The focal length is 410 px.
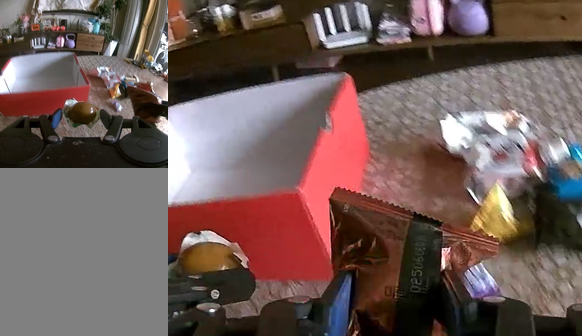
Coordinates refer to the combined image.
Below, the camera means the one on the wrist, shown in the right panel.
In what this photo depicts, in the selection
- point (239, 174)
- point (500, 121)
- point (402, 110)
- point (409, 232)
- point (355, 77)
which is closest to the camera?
point (409, 232)

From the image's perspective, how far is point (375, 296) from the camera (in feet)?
0.427

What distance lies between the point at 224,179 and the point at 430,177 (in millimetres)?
284

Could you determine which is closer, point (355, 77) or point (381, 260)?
point (381, 260)

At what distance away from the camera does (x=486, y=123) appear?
445mm

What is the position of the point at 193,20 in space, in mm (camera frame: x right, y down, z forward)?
(-1078, -874, 2155)

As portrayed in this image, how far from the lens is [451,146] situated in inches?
17.42

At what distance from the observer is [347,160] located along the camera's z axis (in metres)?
0.424

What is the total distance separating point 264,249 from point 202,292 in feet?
0.589

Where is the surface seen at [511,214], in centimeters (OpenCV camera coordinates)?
(12.3, 4.1, 35.4)

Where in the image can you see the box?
[208, 222]

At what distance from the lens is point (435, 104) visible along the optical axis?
59.2 cm

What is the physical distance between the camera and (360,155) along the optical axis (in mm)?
480

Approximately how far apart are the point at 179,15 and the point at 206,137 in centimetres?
206.4

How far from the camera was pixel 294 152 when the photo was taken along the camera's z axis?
532 mm

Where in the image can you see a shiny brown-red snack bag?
[395, 250]

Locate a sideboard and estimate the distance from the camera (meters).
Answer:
[548,19], 1.546 meters

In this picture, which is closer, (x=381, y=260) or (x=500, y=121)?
(x=381, y=260)

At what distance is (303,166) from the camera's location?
1.717 ft

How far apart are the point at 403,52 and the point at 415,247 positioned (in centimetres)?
203.7
